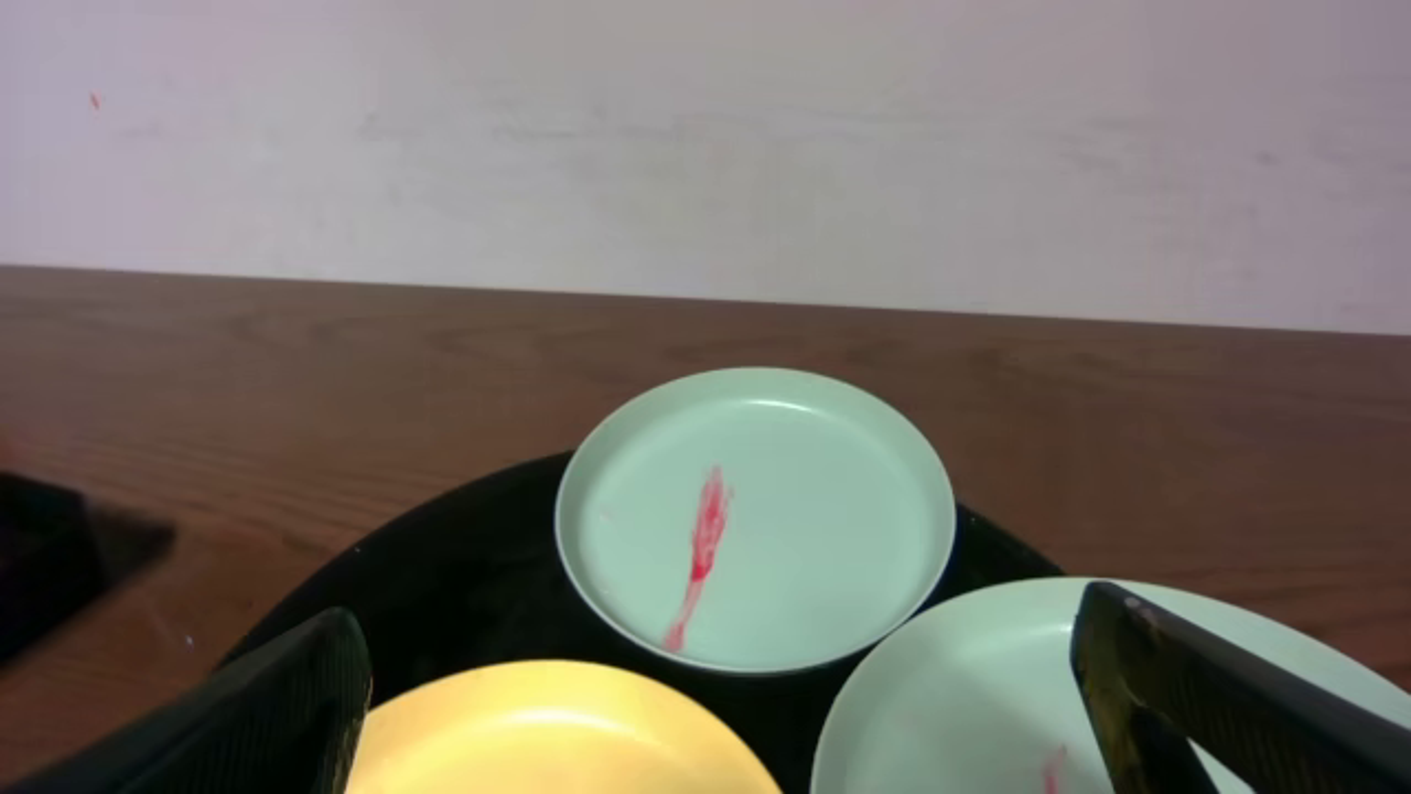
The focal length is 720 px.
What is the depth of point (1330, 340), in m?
0.549
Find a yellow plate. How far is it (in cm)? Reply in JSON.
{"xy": [525, 726], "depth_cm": 26.7}
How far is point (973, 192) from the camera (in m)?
0.559
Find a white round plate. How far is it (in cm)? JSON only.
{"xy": [772, 453], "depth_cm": 38.1}
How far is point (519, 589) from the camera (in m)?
0.332
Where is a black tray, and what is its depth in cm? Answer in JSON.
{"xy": [457, 594], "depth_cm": 33.0}
